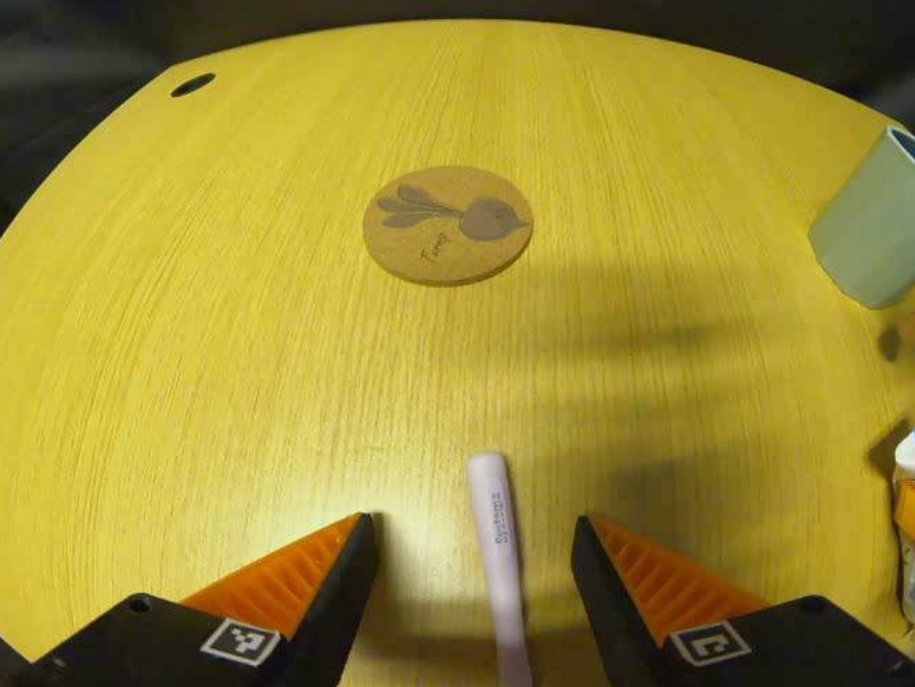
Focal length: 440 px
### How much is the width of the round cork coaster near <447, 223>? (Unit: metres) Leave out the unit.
0.086

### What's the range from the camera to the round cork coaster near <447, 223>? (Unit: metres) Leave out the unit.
0.211

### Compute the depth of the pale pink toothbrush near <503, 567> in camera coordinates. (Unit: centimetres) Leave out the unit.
13.6

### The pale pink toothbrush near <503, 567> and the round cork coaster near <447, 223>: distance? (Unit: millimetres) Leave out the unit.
175

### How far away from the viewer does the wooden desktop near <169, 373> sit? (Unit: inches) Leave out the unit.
7.1

